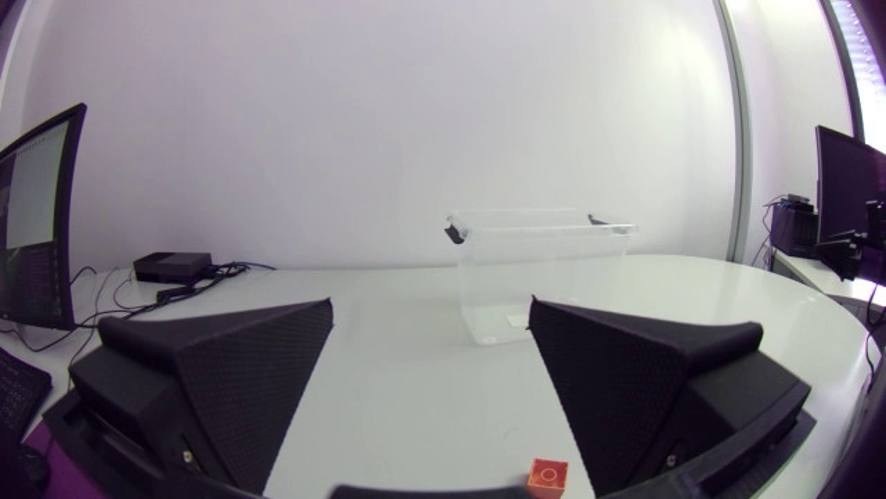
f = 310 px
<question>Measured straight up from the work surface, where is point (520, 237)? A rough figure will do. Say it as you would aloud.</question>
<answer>seventeen centimetres</answer>
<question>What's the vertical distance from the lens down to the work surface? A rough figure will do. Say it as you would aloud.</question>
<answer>twenty-five centimetres</answer>
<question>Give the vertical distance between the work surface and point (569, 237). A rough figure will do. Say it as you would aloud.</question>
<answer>sixteen centimetres</answer>
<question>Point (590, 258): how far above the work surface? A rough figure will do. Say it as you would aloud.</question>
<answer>thirteen centimetres</answer>
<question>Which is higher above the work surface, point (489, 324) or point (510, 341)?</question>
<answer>point (489, 324)</answer>
